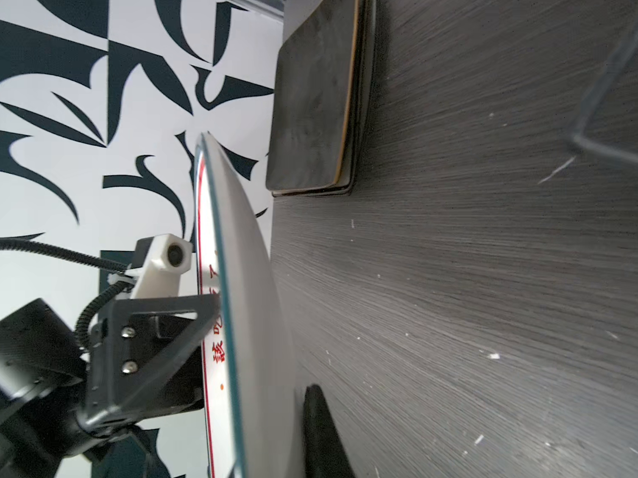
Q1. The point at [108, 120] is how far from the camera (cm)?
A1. 44.3 centimeters

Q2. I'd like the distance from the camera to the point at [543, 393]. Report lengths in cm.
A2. 18.2 centimeters

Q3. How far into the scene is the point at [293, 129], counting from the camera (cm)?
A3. 38.9 centimeters

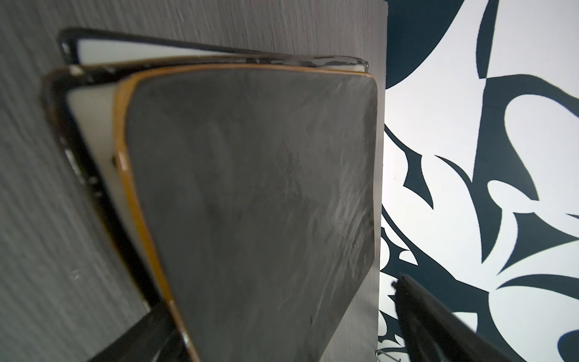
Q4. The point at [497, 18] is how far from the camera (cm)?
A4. 24.4 centimeters

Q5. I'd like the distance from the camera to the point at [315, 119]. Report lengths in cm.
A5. 13.7 centimeters

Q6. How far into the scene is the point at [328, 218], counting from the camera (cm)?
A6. 16.7 centimeters

